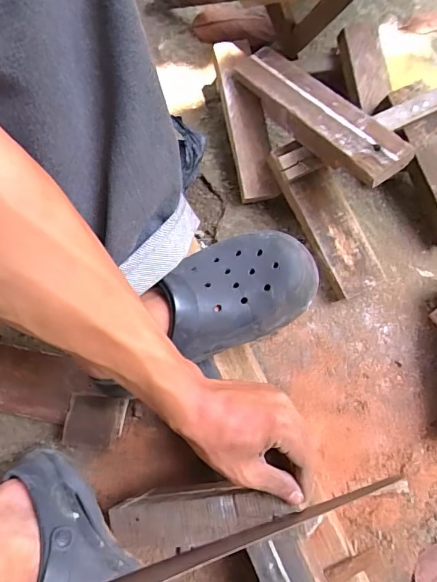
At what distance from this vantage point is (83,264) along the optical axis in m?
0.25

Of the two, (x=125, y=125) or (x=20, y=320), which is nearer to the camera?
(x=20, y=320)

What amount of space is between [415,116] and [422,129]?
0.02m

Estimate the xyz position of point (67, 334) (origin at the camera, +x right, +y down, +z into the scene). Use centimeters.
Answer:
(-9.1, 2.6, 26.7)

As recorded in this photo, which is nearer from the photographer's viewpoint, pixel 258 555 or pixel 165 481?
pixel 258 555

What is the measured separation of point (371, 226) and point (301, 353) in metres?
0.22

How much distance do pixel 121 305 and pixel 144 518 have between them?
0.28 meters

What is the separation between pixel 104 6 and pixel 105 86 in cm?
4.4

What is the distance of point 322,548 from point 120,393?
26.8 centimetres

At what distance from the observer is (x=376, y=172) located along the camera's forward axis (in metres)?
0.48

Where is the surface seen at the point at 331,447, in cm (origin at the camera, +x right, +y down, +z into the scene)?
(14.5, 20.1, 56.8)

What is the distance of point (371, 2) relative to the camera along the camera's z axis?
29.85 inches

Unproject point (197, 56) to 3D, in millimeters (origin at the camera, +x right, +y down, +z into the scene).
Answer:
(-35, -386, 728)

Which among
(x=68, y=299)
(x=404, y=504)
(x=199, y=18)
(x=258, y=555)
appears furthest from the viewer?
(x=199, y=18)

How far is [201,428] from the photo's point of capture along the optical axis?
0.34 m

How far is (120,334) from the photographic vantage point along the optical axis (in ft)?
0.93

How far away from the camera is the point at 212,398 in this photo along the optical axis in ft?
1.16

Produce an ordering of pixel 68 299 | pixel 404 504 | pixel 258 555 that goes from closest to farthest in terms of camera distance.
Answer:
pixel 68 299
pixel 258 555
pixel 404 504

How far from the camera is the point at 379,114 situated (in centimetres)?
57.8

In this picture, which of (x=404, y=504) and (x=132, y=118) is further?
(x=404, y=504)

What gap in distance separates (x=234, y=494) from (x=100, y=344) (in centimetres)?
21.7

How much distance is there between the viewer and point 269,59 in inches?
23.76

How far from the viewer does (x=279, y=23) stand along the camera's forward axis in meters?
0.66
